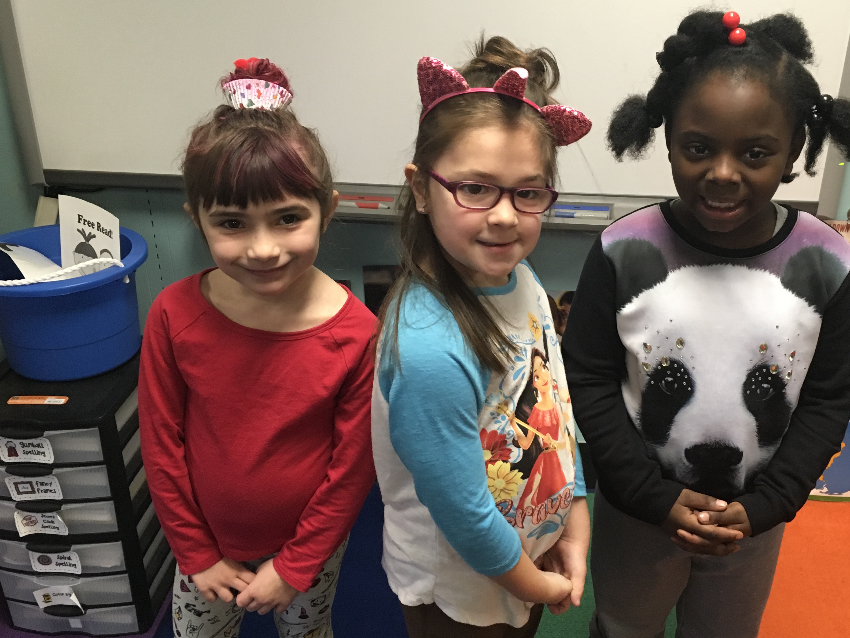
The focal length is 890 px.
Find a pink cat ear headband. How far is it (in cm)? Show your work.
Location: (507, 85)
Opposite edges: (416, 72), (591, 124)
Span in pixels = sqrt((591 - 416)^2 + (124 - 72)^2) = 183 px
Physical span: about 19.5 cm
Distance = focal length * physical span / span in pixels = 890 * 19.5 / 183 = 94.8 cm
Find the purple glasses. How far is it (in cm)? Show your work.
Location: (495, 194)
Opposite edges: (427, 174), (554, 202)
Span in pixels = sqrt((554 - 427)^2 + (202 - 174)^2) = 130 px
Physical span: about 13.6 cm
Distance = focal length * physical span / span in pixels = 890 * 13.6 / 130 = 93.1 cm
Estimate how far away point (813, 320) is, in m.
1.101
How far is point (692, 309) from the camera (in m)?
1.099
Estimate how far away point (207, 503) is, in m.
1.151
